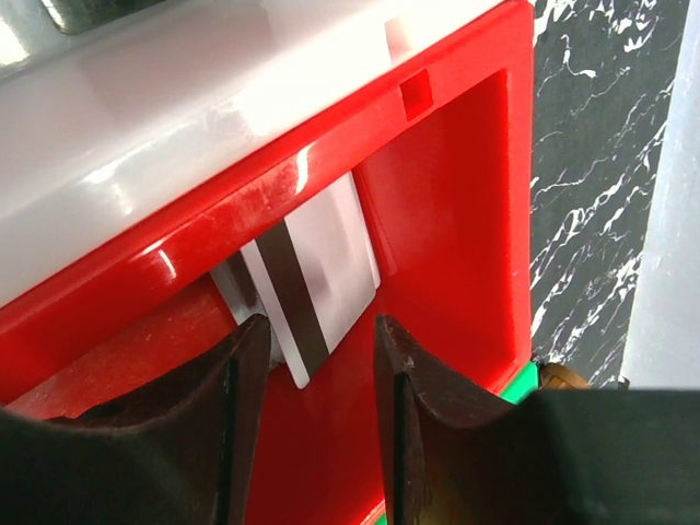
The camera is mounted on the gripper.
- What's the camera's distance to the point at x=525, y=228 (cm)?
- 13.2 centimetres.
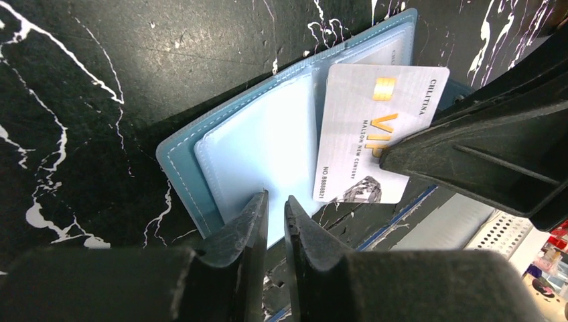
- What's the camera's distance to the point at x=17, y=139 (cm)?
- 8.2 centimetres.
